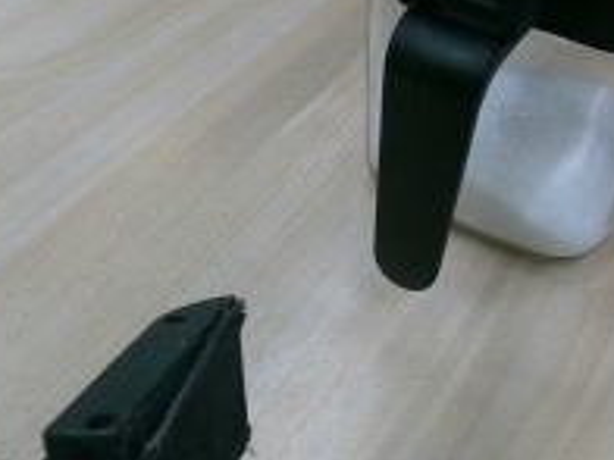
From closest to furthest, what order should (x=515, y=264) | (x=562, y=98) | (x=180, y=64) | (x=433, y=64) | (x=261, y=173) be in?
(x=433, y=64) < (x=562, y=98) < (x=515, y=264) < (x=261, y=173) < (x=180, y=64)

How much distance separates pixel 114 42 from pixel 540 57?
0.164 meters

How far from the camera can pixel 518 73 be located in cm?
13.9

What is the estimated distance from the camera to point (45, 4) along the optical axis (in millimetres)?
268

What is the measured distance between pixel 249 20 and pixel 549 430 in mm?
180

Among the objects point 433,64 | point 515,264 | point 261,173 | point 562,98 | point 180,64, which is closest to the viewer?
point 433,64

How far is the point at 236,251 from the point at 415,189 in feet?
0.226

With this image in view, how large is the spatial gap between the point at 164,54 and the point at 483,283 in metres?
0.138

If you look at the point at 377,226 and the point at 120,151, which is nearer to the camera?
the point at 377,226

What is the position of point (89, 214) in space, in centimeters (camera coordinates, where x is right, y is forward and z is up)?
(-5.8, 19.9, 0.4)

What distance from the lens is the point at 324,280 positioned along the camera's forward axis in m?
0.178

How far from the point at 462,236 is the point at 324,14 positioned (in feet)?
0.374

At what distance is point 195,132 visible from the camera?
8.59 inches

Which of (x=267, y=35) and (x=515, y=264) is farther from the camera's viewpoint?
(x=267, y=35)

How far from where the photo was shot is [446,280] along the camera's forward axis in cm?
17.5

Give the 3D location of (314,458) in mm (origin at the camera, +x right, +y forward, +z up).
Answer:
(2, 147, -50)

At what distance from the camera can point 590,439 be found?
14.3 centimetres

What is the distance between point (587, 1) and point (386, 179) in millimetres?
49

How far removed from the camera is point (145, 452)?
68 mm

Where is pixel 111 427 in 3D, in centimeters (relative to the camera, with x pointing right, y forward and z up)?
(-1.8, 6.7, -1.9)

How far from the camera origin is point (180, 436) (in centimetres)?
7.4

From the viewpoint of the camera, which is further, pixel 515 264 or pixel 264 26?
pixel 264 26

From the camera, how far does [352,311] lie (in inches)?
6.74
